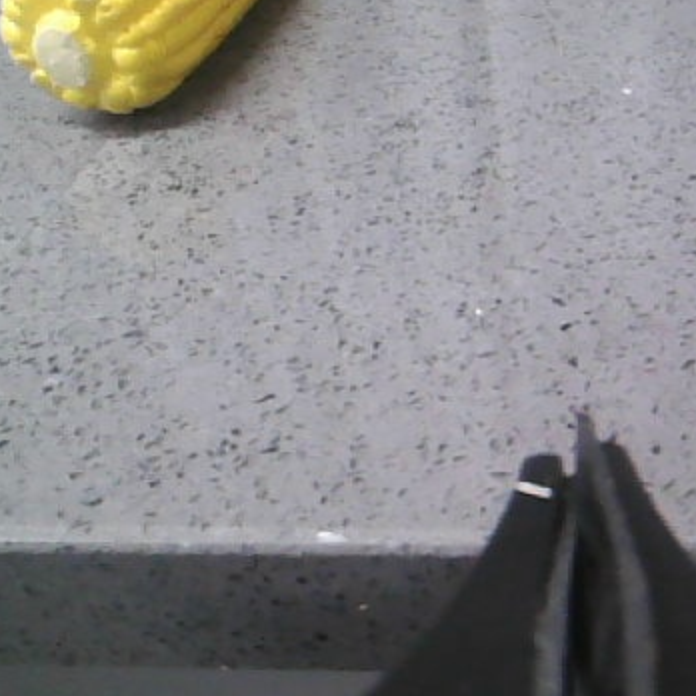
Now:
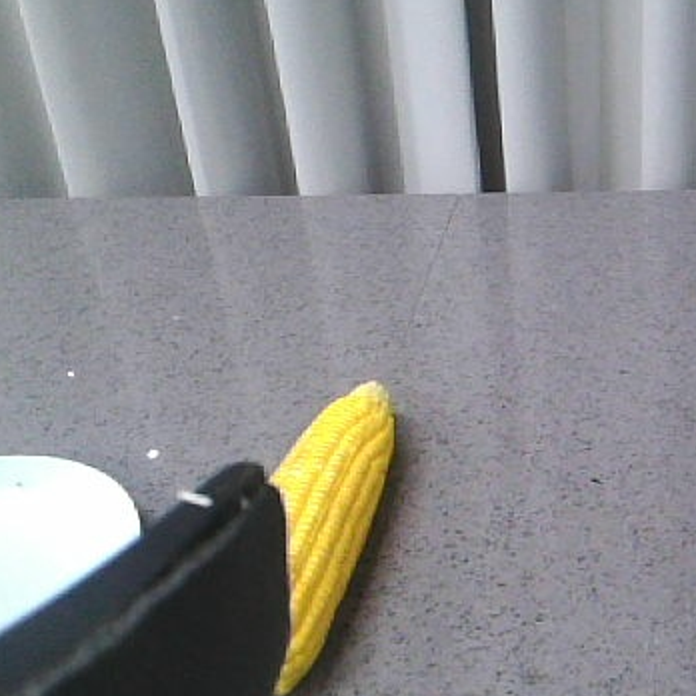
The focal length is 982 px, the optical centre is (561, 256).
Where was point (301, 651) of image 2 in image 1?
[156, 40]
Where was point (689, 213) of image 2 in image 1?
out of view
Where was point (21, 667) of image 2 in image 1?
on the gripper
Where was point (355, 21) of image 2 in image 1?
out of view
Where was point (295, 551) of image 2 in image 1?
out of view
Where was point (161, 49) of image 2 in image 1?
out of view
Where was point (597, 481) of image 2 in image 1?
out of view
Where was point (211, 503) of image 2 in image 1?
on the gripper
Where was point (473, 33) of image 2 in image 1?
out of view
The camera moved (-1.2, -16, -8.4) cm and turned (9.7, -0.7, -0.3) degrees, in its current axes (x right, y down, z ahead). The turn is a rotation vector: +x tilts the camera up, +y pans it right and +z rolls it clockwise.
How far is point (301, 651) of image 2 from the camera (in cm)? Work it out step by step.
In image 1: (156, 40)
Lens distortion: small
Corrected for the turn = (156, 40) rotated by (-9.7, 0.7, 0.3) degrees = (180, 208)
Parallax in y = 208 - 651 = -443 px
Pixels from centre = 208 - 256 = -48 px
Depth = (focal length × move down - pixels from centre × move ahead) / parallax = (982 × (-16) - (-48) × (-8.4)) / (-443) = (-15712 - 403.2) / (-443) = -16115.2 / (-443) = 36.4 cm
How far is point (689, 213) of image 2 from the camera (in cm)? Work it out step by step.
In image 1: out of view, so can't triangulate
Depth by eye ≈ 76.7 cm
